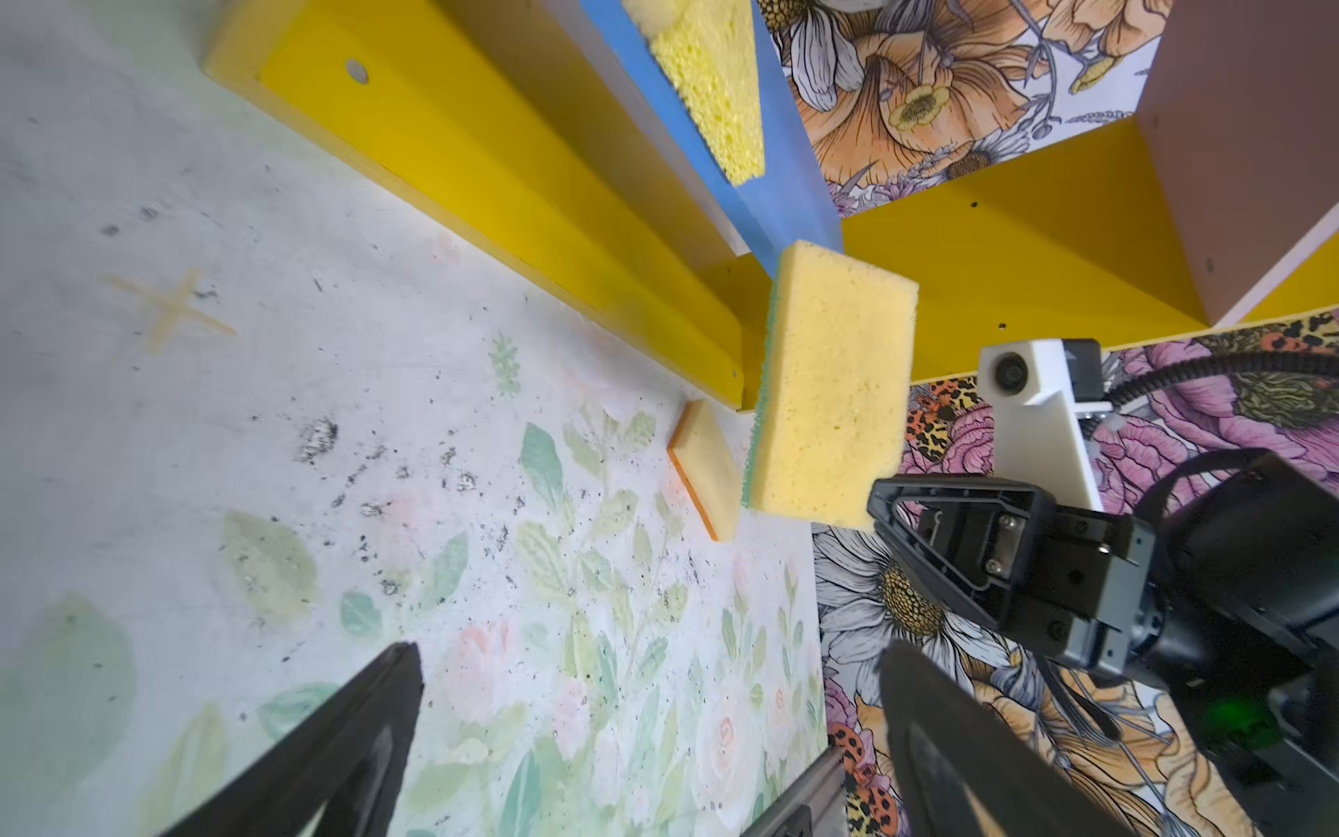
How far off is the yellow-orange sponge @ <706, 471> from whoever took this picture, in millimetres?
438 millimetres

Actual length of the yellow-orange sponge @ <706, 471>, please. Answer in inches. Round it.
5 inches

